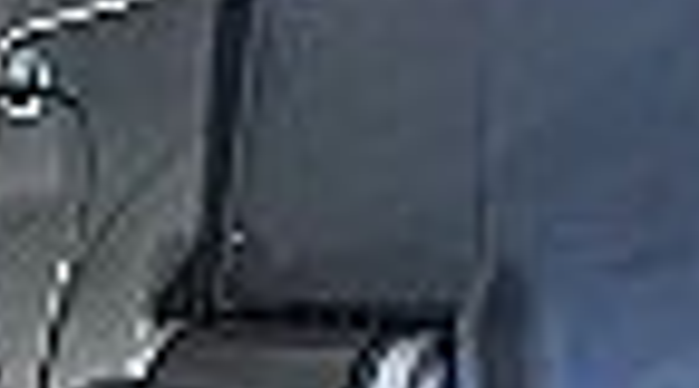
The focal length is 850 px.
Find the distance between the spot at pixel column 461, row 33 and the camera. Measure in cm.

Approximately 57.6 centimetres.

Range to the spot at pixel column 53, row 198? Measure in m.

Around 0.644 metres.

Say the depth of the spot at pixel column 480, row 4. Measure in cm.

Roughly 57.5 centimetres.

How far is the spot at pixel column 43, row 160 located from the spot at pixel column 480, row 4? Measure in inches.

That's roughly 13.7 inches.

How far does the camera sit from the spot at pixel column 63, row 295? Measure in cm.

Estimated at 62.5 centimetres.

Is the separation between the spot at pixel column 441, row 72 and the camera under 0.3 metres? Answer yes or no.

no

